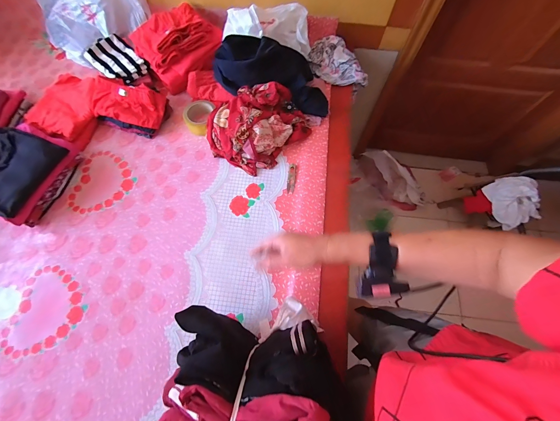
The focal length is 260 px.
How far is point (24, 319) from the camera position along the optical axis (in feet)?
1.960

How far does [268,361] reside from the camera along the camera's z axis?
36.3 cm

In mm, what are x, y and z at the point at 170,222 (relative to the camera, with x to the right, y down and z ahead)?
(-291, 31, 681)

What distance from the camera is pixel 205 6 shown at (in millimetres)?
882

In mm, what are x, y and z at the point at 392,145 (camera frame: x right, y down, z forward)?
(706, -407, 1607)

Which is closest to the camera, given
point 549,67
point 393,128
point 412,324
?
point 412,324

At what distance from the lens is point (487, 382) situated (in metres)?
0.212

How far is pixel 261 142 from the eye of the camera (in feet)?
2.283

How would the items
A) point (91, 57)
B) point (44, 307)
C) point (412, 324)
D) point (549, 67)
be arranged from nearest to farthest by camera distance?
point (412, 324)
point (44, 307)
point (91, 57)
point (549, 67)

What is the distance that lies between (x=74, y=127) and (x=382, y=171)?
135.3cm

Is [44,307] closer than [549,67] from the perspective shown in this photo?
Yes

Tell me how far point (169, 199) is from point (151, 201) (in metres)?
0.048

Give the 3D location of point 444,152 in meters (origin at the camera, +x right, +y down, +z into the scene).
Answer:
(0.985, -0.348, 1.538)

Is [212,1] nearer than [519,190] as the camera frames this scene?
Yes

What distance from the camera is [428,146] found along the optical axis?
154.5cm

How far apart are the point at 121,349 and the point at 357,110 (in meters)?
1.219

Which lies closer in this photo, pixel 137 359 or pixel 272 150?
pixel 137 359

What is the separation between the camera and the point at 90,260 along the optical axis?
64.5 cm

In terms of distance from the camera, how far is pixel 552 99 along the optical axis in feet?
3.615

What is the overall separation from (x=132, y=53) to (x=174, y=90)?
19.4 cm

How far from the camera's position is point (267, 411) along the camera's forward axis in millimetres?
312

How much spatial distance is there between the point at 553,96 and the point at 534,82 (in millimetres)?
117

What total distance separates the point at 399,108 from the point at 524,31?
53.9 centimetres
